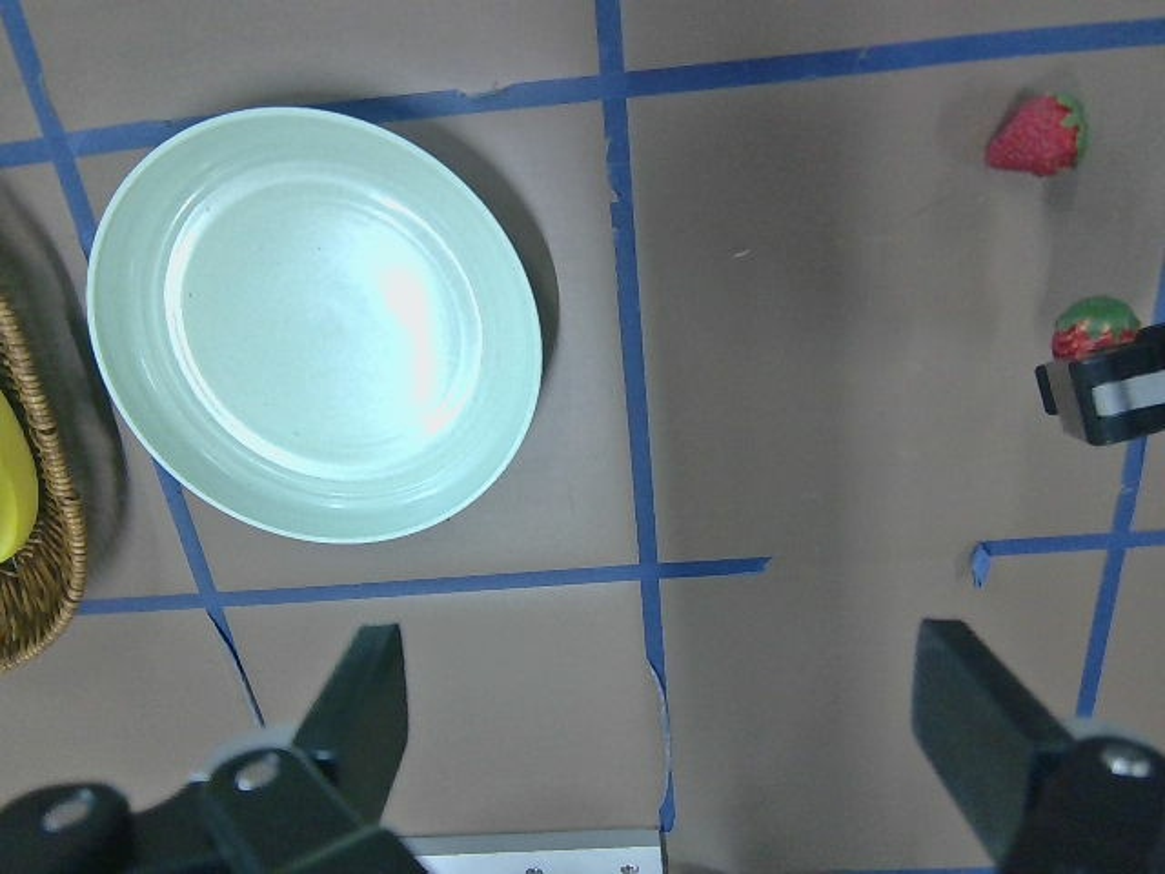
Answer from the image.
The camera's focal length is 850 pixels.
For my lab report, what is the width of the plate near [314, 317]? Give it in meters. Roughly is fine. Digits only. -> 0.20
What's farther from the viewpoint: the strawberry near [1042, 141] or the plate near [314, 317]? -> plate
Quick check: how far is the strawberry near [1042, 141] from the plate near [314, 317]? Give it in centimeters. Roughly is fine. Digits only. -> 31
